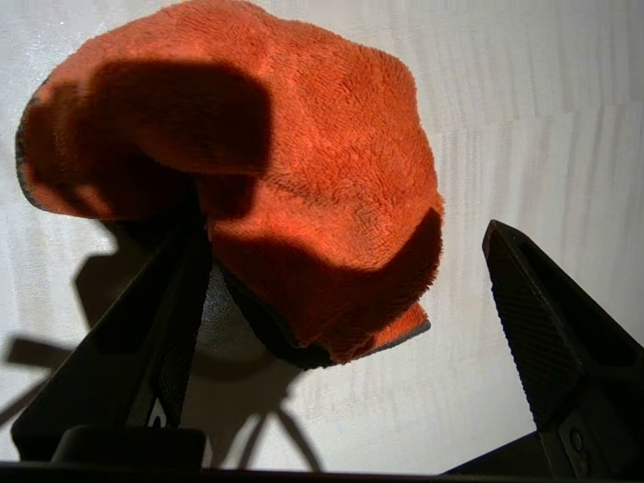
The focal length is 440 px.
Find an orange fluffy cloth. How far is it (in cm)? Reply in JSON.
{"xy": [218, 102], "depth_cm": 12.4}
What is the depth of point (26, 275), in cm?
16.4
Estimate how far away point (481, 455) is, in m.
0.282
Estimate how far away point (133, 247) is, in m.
0.177
